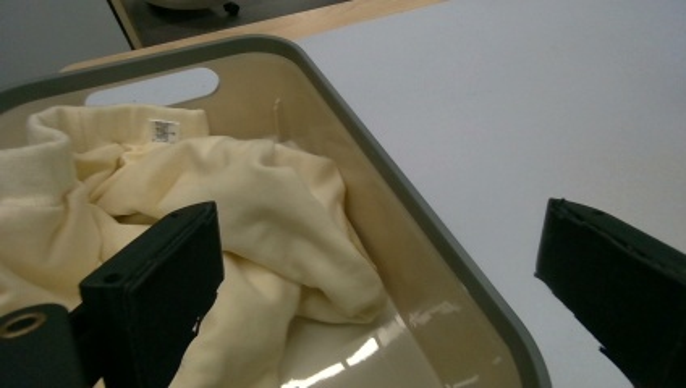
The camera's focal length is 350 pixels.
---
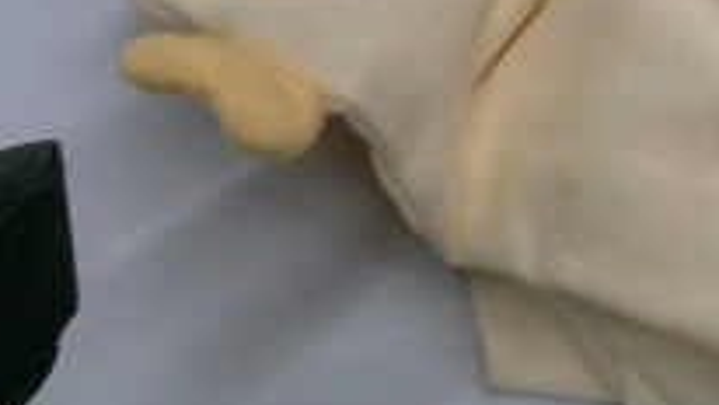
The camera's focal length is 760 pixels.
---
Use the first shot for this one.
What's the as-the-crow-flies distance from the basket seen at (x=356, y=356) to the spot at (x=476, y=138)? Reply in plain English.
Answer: roughly 216 millimeters
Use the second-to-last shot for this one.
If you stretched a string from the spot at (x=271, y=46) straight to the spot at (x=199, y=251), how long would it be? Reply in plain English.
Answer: It comes to 200 millimeters.
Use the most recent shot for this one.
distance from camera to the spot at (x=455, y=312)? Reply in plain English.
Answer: Its depth is about 189 millimeters.
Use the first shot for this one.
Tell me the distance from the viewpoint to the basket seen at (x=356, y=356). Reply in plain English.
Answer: It's 200 millimeters away.
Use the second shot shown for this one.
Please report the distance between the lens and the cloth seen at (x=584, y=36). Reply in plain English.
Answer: That's 170 millimeters.
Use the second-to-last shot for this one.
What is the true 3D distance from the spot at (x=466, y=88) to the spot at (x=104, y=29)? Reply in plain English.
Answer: The distance is about 1310 millimeters.
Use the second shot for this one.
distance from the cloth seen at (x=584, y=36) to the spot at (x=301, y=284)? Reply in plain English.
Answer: About 90 millimeters, straight-line.
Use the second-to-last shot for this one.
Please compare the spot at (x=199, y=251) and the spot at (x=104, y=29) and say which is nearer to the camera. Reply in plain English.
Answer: Going with the spot at (x=199, y=251).
